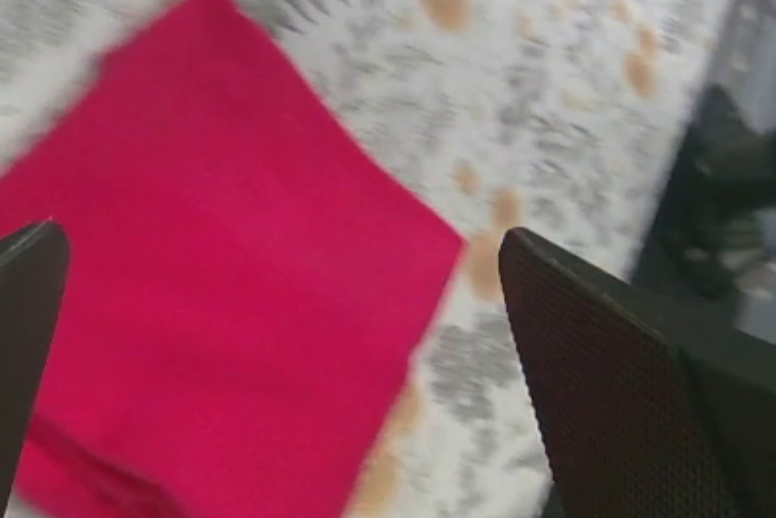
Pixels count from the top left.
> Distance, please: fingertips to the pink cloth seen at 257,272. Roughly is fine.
The pink cloth seen at 257,272 is located 21 cm from the end effector's fingertips.
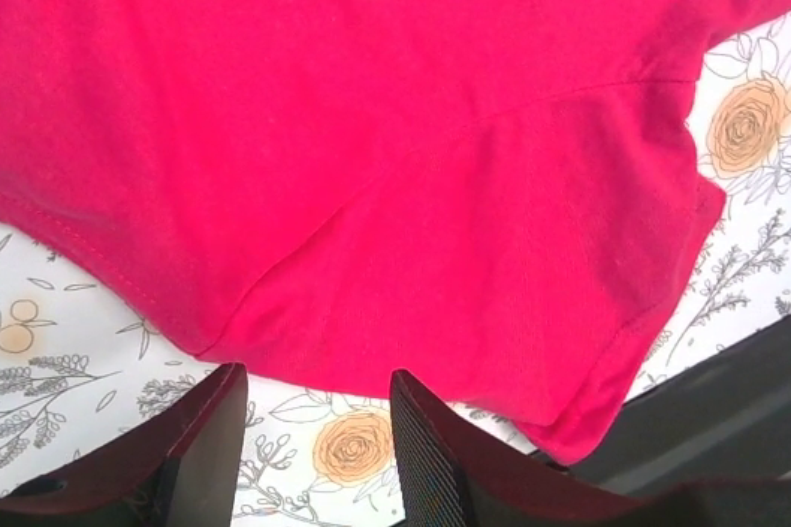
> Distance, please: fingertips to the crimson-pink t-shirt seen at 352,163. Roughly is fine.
The crimson-pink t-shirt seen at 352,163 is located 9 cm from the end effector's fingertips.
